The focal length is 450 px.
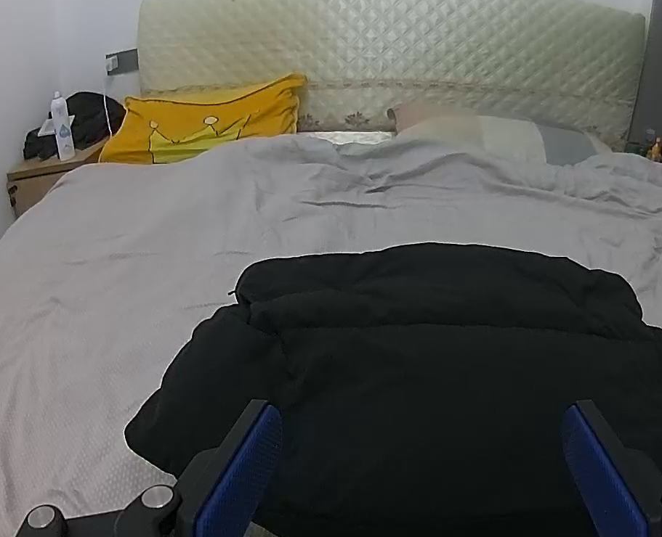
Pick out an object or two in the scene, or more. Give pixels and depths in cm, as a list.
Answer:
- pale grey bedsheet [67,305]: 67.8 cm
- cushion [213,128]: 128.3 cm
- headboard [387,51]: 132.3 cm
- black jacket [438,379]: 32.4 cm

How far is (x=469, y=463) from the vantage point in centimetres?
27.9

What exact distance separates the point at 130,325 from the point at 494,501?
55.6 centimetres

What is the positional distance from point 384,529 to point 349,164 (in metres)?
0.813

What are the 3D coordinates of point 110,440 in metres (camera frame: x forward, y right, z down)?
(0.465, -0.274, 0.196)

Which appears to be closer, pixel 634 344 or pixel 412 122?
pixel 634 344

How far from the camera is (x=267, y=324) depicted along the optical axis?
1.331 feet

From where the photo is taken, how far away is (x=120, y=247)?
80.6 cm

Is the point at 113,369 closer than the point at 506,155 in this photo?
Yes

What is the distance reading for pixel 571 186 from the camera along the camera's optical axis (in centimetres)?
93.1

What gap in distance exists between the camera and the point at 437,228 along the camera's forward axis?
82.3 centimetres

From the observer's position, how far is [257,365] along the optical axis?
37.0 centimetres

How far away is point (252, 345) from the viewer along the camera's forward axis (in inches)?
15.23

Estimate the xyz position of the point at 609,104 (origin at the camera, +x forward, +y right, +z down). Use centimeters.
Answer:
(129.3, 95.2, -60.4)

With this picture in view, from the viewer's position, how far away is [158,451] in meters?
0.336

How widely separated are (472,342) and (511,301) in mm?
75

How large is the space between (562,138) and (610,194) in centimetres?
29.0
